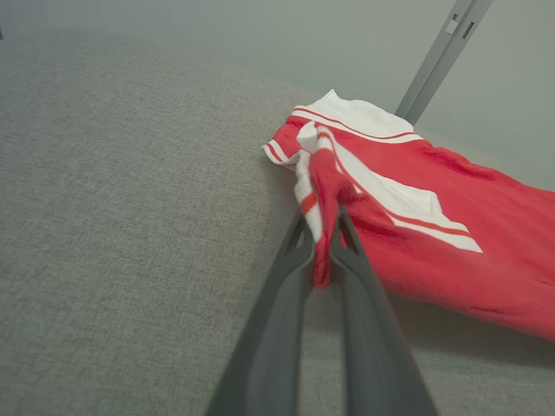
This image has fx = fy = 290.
What distance separates pixel <465, 355> from the camera?

0.159 m.

Ranking pixel <208, 355> and pixel <52, 173> by distance from the camera, which comes out farther?

Pixel <52, 173>.

What's the camera's distance to pixel <144, 380>?

0.124 m.

